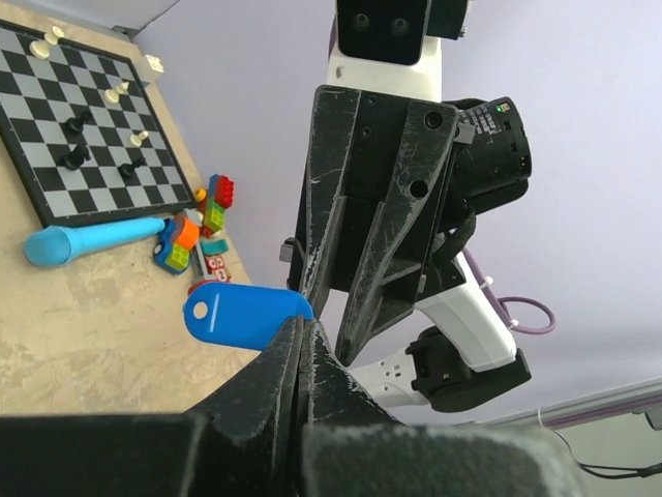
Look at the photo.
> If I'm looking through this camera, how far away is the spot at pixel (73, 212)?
Close to 23.6 inches.
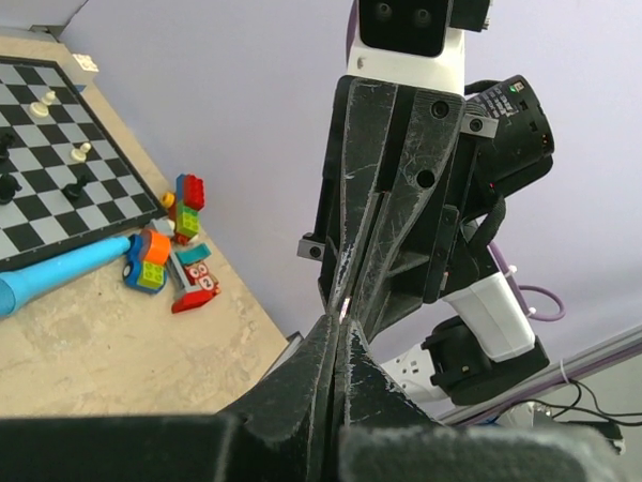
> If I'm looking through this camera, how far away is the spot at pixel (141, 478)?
Close to 1.2 inches.
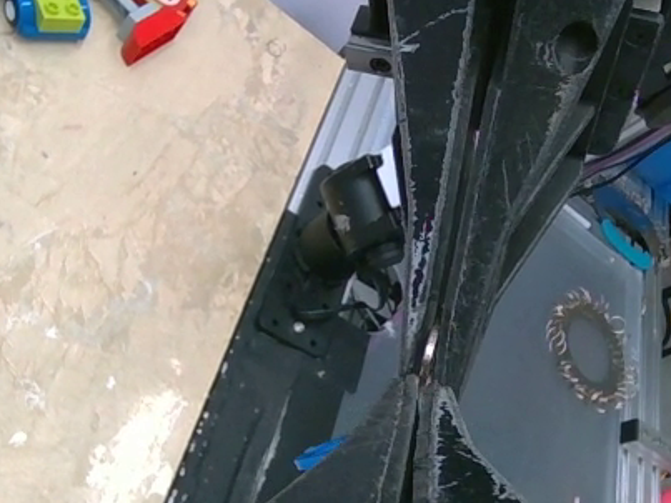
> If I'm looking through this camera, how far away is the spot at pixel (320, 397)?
Close to 25.4 inches.
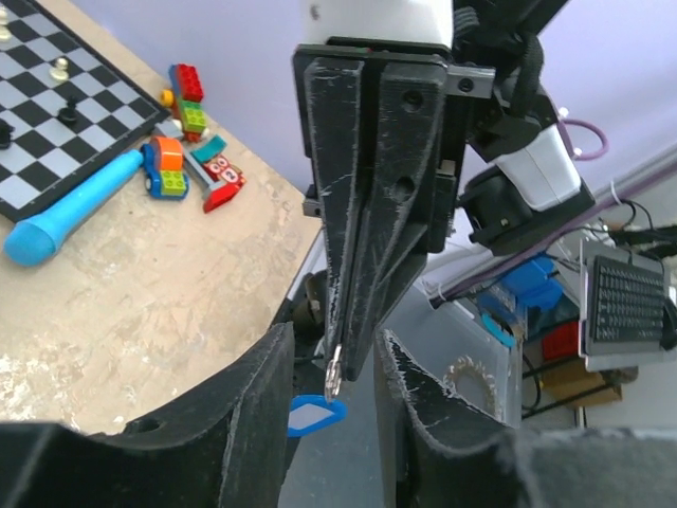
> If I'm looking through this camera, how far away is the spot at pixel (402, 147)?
Close to 6.8 inches.
